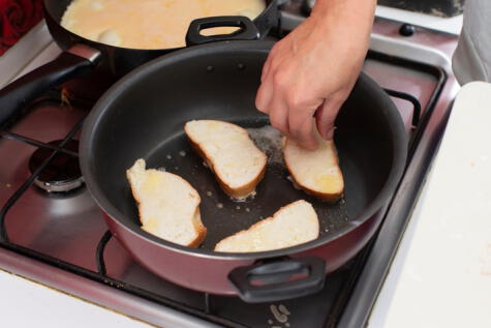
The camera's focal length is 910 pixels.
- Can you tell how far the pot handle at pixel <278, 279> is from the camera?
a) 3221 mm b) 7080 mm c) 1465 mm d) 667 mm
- d
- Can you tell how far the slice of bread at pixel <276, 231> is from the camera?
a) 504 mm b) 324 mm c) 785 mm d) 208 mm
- c
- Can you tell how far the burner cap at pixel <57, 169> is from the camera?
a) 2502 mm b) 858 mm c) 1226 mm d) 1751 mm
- b
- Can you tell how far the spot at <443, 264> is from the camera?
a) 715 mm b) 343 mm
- a
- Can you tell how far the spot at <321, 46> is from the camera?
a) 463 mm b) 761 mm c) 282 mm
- b
